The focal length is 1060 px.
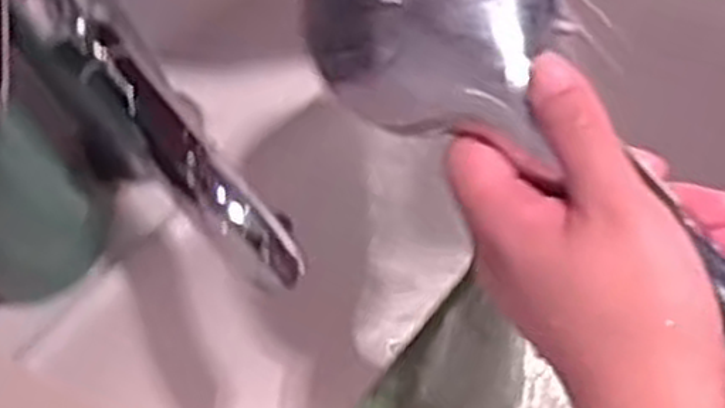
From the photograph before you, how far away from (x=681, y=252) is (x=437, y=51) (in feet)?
0.387

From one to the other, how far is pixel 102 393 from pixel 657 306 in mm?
300

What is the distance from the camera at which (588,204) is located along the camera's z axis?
293 millimetres

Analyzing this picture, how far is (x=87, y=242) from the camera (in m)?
0.496

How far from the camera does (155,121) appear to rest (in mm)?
387

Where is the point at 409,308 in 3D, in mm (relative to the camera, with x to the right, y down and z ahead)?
(28, 59, 605)

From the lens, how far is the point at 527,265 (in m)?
0.302

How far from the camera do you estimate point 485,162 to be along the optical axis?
32.7cm

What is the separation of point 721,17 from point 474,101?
0.802ft

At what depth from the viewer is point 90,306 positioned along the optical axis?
0.473m

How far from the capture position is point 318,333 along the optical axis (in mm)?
580

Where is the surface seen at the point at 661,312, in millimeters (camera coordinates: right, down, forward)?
(83, 30, 284)

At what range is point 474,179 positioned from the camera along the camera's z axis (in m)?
0.323

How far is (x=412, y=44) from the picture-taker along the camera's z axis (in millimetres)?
365

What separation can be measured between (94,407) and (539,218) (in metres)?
0.277

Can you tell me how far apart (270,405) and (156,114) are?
23.5 cm

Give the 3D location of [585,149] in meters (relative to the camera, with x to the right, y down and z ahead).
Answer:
(0.064, -0.016, 0.297)

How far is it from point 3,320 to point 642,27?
0.330m
